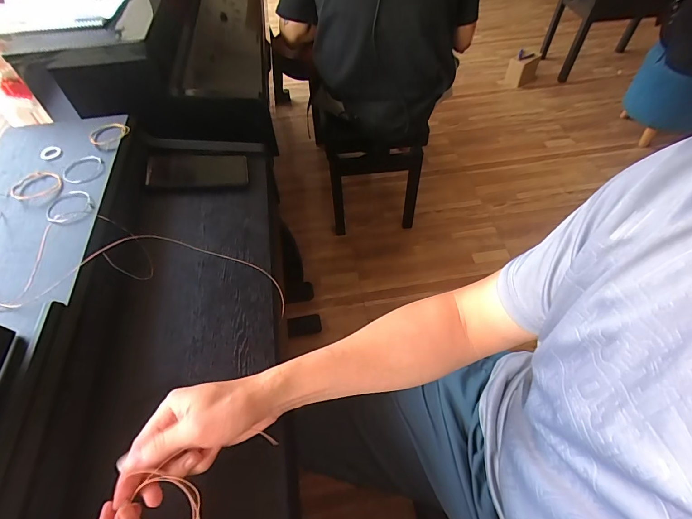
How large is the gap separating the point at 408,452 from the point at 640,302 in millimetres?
432

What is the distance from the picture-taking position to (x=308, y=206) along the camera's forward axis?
66.54 inches

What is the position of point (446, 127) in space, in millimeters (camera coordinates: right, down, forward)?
(613, -805, 2217)

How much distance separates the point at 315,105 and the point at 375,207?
2.012 ft

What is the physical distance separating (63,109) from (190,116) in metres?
0.295

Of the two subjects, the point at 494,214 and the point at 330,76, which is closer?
the point at 330,76

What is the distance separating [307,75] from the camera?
46.77 inches

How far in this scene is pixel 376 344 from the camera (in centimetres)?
38.2

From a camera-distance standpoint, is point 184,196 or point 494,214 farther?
point 494,214

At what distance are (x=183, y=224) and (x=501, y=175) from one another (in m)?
1.758

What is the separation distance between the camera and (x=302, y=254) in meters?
1.515

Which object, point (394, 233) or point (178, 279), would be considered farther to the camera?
point (394, 233)

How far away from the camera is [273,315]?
48.0 centimetres

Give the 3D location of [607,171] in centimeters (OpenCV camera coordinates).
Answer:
(145.3, -48.9, 202.6)

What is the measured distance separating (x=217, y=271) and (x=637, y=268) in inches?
18.07

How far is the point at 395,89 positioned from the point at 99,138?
2.583ft

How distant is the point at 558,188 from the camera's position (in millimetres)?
1881

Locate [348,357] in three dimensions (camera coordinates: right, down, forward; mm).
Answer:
(3, 99, 370)

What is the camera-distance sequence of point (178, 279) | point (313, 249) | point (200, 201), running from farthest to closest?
point (313, 249) → point (200, 201) → point (178, 279)

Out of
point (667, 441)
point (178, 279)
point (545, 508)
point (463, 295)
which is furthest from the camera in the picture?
point (178, 279)

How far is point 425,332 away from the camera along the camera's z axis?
1.306 ft

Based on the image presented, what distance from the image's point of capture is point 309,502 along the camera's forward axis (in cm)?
99.2

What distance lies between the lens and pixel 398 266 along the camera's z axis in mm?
1536
